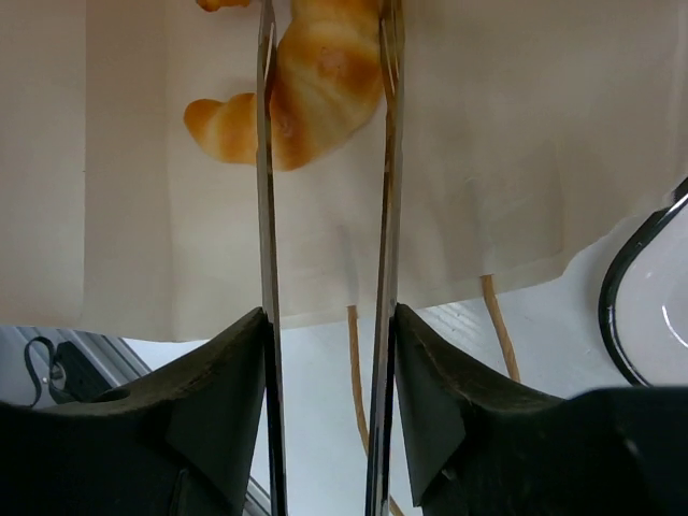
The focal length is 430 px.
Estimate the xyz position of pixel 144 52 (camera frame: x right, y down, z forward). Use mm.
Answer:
(-124, -128, 258)

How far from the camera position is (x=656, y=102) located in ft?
0.538

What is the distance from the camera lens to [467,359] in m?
0.095

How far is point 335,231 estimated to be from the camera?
241mm

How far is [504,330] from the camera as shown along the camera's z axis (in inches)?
8.07

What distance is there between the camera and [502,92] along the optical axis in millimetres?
192

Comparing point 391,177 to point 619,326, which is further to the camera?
point 391,177

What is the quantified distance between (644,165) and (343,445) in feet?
0.720

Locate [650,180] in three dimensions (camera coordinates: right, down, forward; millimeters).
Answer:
(121, -32, 167)

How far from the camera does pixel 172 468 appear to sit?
0.211ft

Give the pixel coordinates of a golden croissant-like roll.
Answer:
(324, 87)

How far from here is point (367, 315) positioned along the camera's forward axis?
24.5cm

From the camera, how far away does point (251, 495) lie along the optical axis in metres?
0.315

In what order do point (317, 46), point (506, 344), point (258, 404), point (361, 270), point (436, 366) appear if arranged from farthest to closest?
point (361, 270) → point (506, 344) → point (317, 46) → point (258, 404) → point (436, 366)

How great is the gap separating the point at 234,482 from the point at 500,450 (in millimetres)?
72

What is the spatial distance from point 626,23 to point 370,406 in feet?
0.724

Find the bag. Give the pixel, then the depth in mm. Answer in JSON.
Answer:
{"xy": [516, 140], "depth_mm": 192}

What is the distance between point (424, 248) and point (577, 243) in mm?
71

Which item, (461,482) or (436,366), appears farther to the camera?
(436,366)
